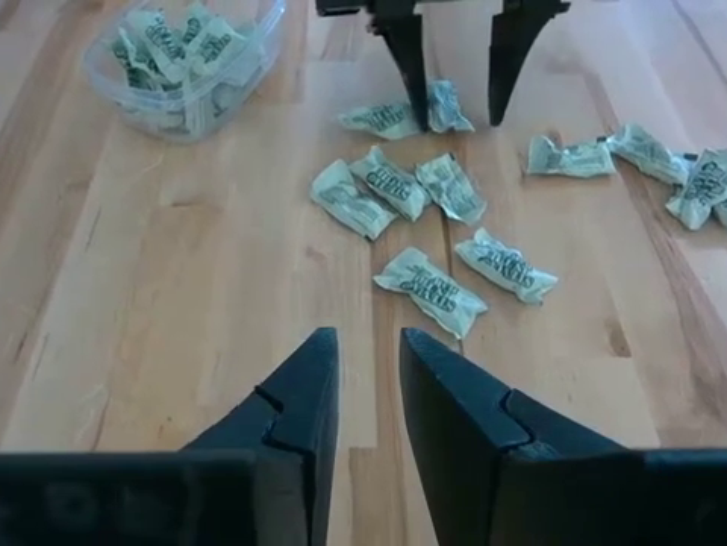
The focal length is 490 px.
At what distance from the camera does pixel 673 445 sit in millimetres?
235

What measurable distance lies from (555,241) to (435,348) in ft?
0.721

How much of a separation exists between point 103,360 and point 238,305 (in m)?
0.073

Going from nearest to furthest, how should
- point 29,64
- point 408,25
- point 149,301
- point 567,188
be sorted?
point 149,301
point 408,25
point 567,188
point 29,64

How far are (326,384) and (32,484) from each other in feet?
0.158

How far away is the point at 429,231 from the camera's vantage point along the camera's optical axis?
0.294 metres

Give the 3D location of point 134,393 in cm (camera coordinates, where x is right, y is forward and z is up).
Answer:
(-11.3, 23.6, -5.9)

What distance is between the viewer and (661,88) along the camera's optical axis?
1.207 ft

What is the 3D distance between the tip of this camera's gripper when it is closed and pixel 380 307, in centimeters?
15.7

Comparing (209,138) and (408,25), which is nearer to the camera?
(408,25)

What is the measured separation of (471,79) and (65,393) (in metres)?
0.331

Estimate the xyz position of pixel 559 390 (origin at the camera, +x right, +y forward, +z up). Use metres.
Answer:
(0.095, 0.246, -0.057)

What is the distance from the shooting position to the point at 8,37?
0.380 metres

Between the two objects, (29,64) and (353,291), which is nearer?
(353,291)

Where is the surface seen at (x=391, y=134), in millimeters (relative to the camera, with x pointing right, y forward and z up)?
(18, 331, 92)

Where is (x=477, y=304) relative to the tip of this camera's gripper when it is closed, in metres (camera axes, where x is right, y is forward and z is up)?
(0.057, 0.155, 0.002)

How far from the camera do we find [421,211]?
301 millimetres

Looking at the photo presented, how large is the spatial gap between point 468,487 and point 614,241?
26.0 centimetres

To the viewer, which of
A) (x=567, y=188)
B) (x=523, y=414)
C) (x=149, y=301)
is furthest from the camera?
(x=567, y=188)

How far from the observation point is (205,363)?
0.805ft

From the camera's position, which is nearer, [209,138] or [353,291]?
[353,291]

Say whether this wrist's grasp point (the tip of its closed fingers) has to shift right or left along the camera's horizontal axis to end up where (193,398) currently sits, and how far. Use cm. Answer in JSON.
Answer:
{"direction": "left", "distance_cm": 8.6}

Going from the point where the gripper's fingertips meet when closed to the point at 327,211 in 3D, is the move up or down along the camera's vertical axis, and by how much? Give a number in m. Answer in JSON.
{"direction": "up", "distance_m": 0.055}

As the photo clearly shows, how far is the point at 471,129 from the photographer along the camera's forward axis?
33.8cm

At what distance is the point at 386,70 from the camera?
0.371 metres

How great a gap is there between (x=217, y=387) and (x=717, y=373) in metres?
0.247

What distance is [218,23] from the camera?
31.7 centimetres
